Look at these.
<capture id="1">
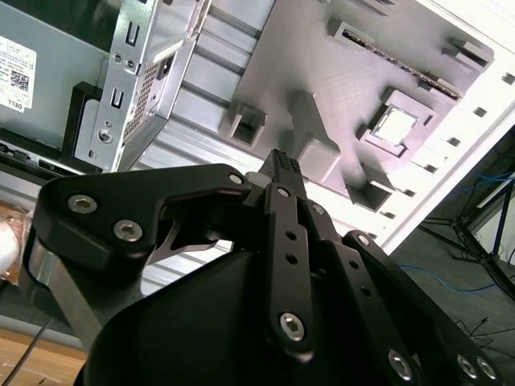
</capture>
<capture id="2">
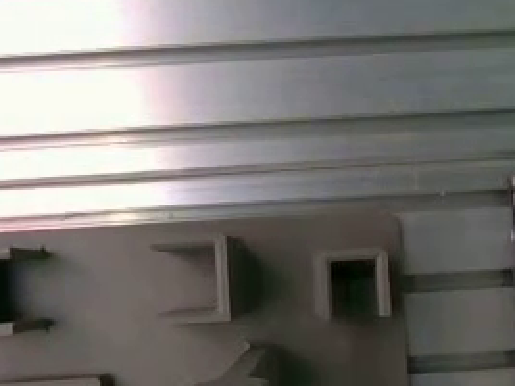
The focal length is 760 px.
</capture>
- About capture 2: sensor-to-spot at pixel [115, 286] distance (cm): 37.4
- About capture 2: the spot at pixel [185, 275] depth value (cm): 37.1
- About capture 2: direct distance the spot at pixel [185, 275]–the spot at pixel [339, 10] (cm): 15.2
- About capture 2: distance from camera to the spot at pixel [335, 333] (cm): 36.3
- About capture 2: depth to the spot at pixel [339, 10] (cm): 38.5
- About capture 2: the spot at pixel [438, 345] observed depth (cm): 36.2
